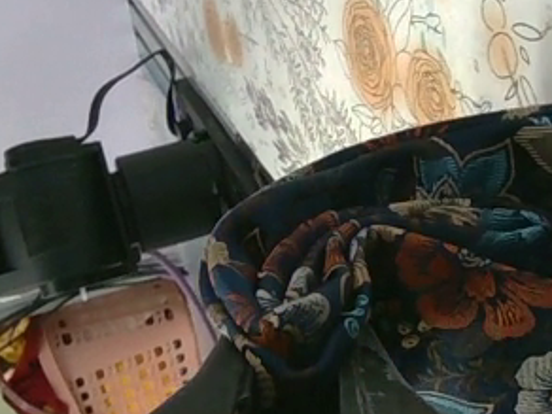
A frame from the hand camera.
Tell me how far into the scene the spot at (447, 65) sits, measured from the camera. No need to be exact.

22 cm.

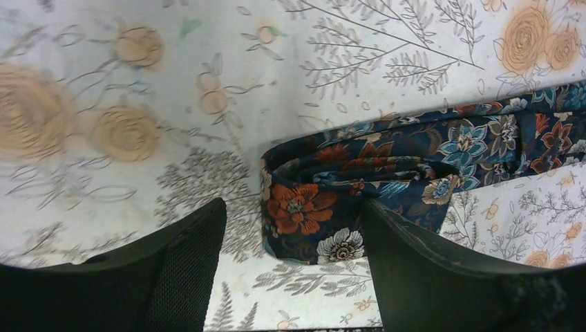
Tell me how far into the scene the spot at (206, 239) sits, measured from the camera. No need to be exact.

11 cm.

